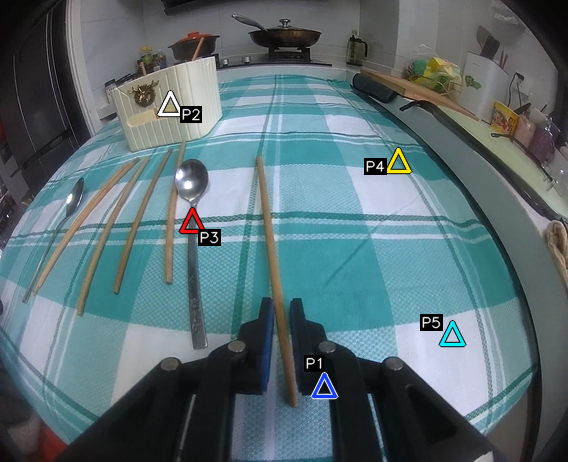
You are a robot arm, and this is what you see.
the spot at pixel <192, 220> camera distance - 0.177 m.
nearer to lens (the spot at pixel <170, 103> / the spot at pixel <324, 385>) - The spot at pixel <324, 385>.
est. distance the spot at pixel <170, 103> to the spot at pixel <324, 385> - 0.344 m.
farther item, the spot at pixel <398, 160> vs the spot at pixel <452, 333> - The spot at pixel <398, 160>.
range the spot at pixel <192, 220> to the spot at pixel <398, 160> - 0.256 m.
